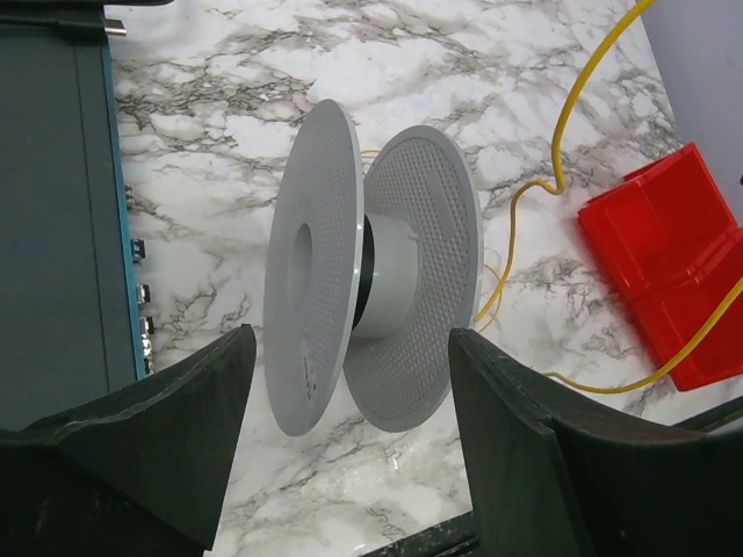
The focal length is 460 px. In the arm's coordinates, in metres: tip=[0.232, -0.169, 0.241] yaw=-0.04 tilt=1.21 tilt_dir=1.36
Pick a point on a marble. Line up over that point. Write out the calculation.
Marble: pixel (221, 78)
Going straight down, the gripper lands at: (242, 387)
Offset right in the image ≈ -0.042 m
Offset up in the image ≈ 0.266 m
Image right, in the arm's axes = (cos(yaw), sin(yaw)) = (cos(-0.04), sin(-0.04)) = (0.999, -0.040)
Image up, in the arm's axes = (-sin(yaw), cos(yaw)) = (0.040, 0.999)
Move = offset right × image right + offset up × image up = -0.042 × (0.999, -0.040) + 0.266 × (0.040, 0.999) = (-0.031, 0.267) m
Goal = tip + move = (0.232, -0.169) + (-0.031, 0.267) = (0.201, 0.098) m
Distance to move = √((-0.031)² + 0.267²) = 0.269 m
Lined up already (within 0.02 m)? 0.269 ≥ 0.02, so no
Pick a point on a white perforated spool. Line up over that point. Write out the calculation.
White perforated spool: pixel (419, 182)
Going straight down, the gripper lands at: (242, 387)
Offset right in the image ≈ 0.072 m
Offset up in the image ≈ 0.115 m
Image right, in the arm's axes = (cos(yaw), sin(yaw)) = (cos(-0.04), sin(-0.04)) = (0.999, -0.040)
Image up, in the arm's axes = (-sin(yaw), cos(yaw)) = (0.040, 0.999)
Move = offset right × image right + offset up × image up = 0.072 × (0.999, -0.040) + 0.115 × (0.040, 0.999) = (0.077, 0.112) m
Goal = tip + move = (0.232, -0.169) + (0.077, 0.112) = (0.309, -0.057) m
Distance to move = √(0.077² + 0.112²) = 0.136 m
Lined up already (within 0.02 m)? 0.136 ≥ 0.02, so no
